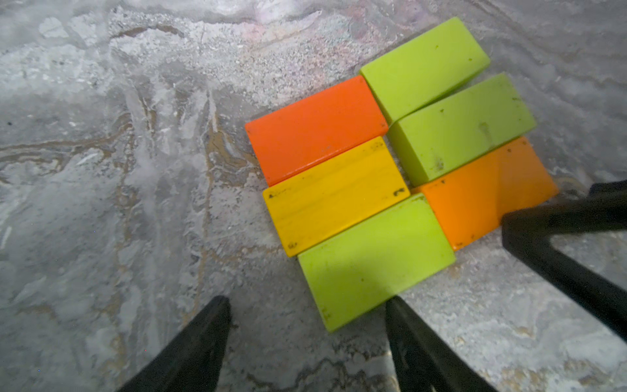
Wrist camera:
the point at (x=306, y=61) depth (from camera): 4.5 inches
point-to-point distance the point at (x=404, y=106)–the point at (x=387, y=39): 1.8 inches
more distant of the point at (x=125, y=275) / the point at (x=387, y=39): the point at (x=387, y=39)
closest to lens, the point at (x=345, y=206) or the point at (x=310, y=61): the point at (x=345, y=206)
camera-to-point at (x=404, y=106) distance: 3.9 inches
the point at (x=469, y=196) distance from lens: 3.6 inches
Euclidean distance the point at (x=345, y=206) to the point at (x=469, y=196): 2.0 inches
